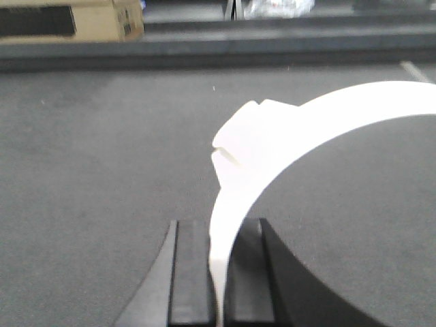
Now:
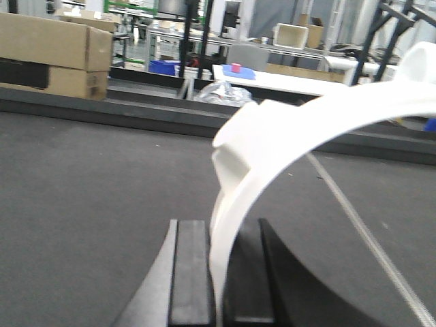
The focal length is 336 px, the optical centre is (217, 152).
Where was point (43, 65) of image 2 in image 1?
[64, 7]
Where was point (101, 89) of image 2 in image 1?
[136, 24]
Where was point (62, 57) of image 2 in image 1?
out of view
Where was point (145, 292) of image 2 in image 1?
on the gripper
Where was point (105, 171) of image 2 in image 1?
[159, 134]
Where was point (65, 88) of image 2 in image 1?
[95, 33]
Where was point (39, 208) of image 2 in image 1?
[92, 197]
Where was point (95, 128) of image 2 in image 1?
[139, 76]
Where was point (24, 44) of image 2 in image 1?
out of view
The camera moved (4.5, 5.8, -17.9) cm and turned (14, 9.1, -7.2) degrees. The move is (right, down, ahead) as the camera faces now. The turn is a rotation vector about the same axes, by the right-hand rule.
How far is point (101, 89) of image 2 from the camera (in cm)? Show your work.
Match in image 1: (136, 24)
Lens distortion: small
With the camera's turn undone = (136, 24) rotated by (-14, -9.1, 7.2) degrees = (96, 96)
Shift in y = 96 − 89 = 7 px, too small to triangulate
Depth ≈ 121.0 cm
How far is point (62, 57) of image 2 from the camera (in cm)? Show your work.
Match in image 1: out of view, so can't triangulate
Depth ≈ 102.2 cm
